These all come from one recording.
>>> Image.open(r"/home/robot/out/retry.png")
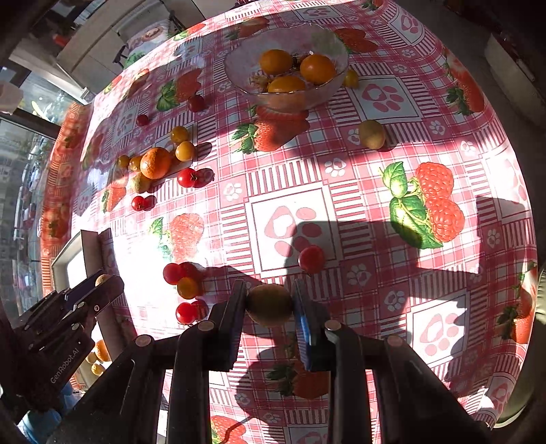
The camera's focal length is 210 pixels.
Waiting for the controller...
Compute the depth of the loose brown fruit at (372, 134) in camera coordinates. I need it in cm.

about 14.7 cm

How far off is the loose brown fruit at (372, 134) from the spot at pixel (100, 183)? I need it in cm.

about 40.8 cm

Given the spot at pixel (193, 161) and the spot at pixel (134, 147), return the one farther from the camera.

the spot at pixel (134, 147)

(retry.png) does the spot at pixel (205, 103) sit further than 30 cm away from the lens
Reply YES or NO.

NO

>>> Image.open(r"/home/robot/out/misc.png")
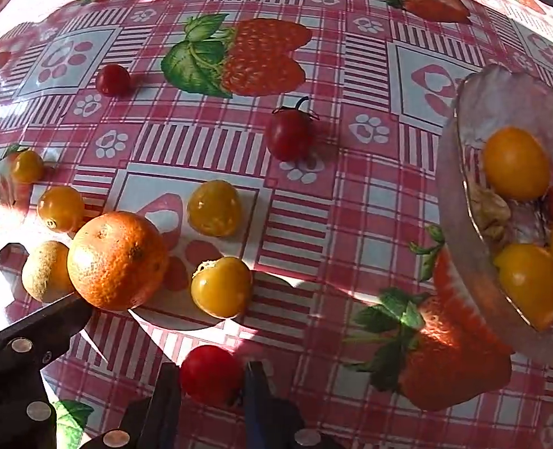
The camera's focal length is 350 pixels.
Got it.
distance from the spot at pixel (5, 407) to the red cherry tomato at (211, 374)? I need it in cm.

about 6.8 cm

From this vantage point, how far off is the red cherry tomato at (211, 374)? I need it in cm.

about 10.8 cm

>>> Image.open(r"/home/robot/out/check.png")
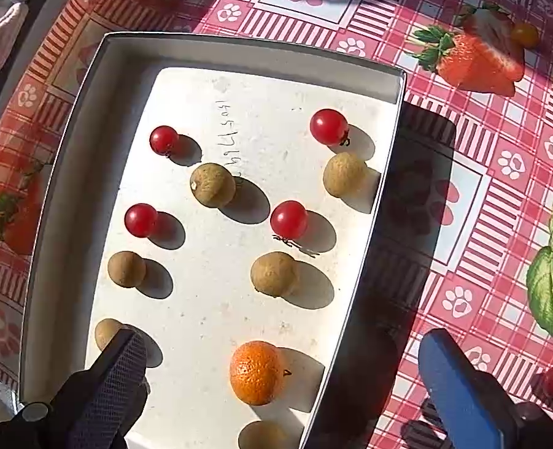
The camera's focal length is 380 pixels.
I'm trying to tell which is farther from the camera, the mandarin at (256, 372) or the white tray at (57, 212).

the white tray

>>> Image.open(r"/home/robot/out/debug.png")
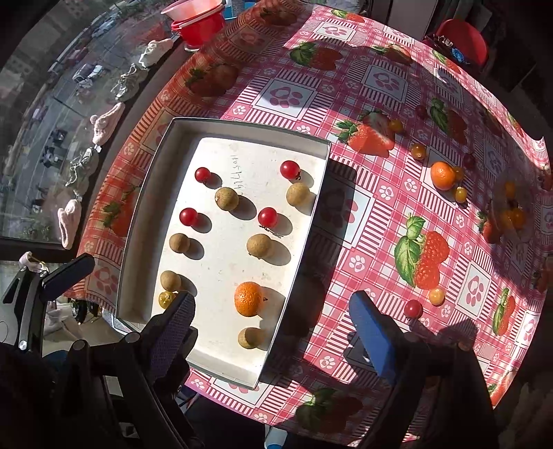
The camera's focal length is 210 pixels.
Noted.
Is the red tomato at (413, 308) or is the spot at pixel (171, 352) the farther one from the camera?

the red tomato at (413, 308)

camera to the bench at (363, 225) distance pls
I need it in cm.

about 23.1 cm

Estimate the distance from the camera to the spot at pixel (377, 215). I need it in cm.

about 23.0 cm

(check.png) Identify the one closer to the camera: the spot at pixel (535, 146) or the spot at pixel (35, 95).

the spot at pixel (535, 146)

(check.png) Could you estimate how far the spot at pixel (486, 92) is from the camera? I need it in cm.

about 21.4 cm

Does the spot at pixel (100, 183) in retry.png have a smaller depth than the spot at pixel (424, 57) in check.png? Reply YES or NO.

NO

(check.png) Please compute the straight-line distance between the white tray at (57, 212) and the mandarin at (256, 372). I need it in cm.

about 17.9 cm

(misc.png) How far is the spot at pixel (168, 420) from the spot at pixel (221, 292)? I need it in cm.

about 4.8 cm

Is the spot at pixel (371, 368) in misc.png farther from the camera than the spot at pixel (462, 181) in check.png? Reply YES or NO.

NO

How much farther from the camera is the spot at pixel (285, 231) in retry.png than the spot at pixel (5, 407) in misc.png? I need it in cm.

12.1 cm

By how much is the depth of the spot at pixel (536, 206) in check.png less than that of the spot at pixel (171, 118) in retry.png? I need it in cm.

3.8 cm

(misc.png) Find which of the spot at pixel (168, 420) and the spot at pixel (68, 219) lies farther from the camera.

the spot at pixel (68, 219)

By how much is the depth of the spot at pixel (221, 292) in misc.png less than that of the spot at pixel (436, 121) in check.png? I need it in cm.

10.2 cm

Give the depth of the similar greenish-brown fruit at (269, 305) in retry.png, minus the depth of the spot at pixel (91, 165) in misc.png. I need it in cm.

-5.6 cm

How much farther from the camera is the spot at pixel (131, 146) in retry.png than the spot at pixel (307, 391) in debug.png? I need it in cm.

3.9 cm

